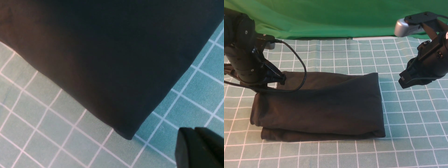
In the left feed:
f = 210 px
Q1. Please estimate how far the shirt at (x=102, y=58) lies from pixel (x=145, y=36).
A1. approximately 2.5 inches

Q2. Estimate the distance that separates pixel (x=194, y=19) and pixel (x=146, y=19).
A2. approximately 2.3 inches

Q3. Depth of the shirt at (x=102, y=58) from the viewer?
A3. approximately 11.3 inches

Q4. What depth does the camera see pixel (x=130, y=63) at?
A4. approximately 11.0 inches

